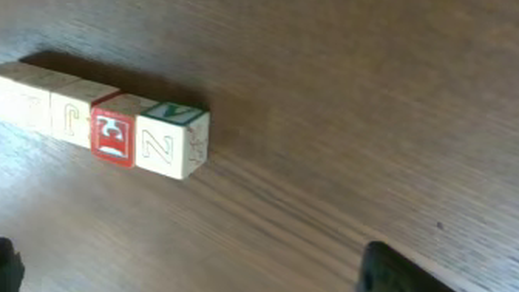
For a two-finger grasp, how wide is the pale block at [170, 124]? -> 3.8 centimetres.
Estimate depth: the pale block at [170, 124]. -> 25.7 centimetres.
